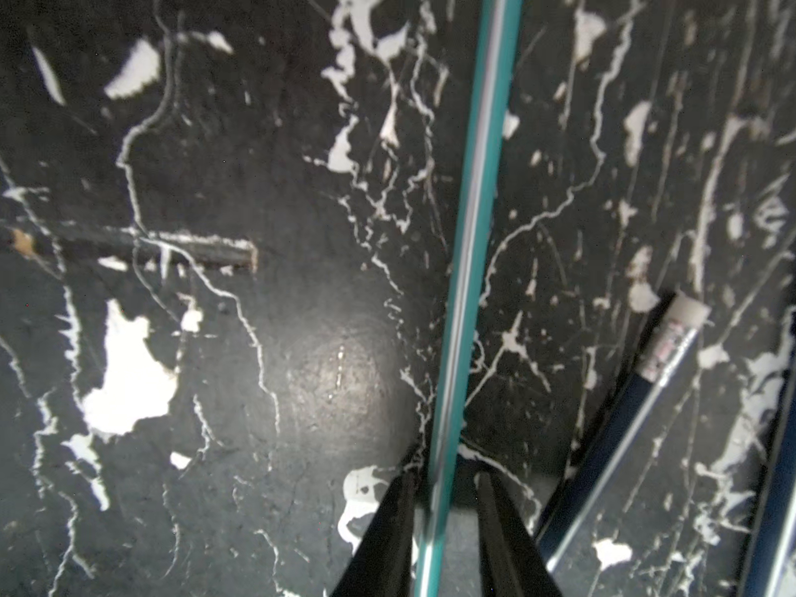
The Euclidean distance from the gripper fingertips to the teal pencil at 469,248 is 6.5cm.
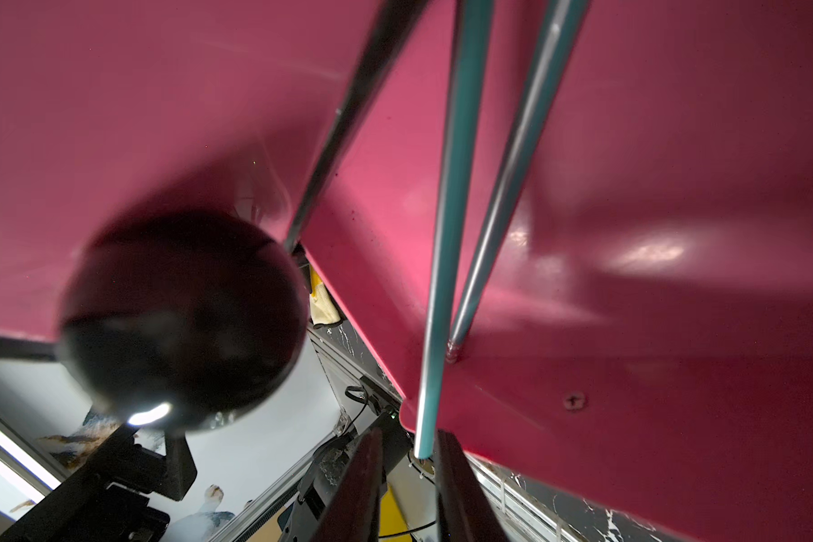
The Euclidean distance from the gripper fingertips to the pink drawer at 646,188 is 8.9cm.
